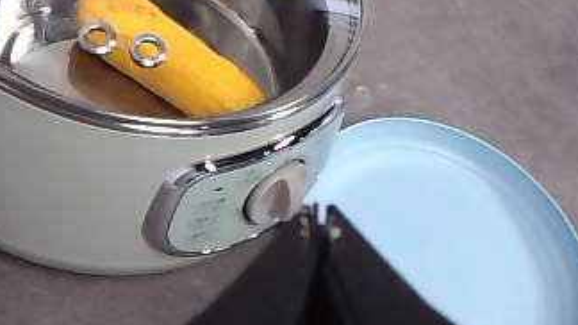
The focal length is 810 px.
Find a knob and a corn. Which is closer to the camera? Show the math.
Knob: pixel (275, 200), depth ≈ 40.5 cm
Corn: pixel (200, 81), depth ≈ 45.2 cm
Comparison: 40.5 < 45.2
Closer to the camera: knob
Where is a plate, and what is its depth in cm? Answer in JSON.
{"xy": [441, 202], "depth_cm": 55.2}
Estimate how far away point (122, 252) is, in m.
0.402
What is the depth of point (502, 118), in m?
0.642
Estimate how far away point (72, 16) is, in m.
0.509
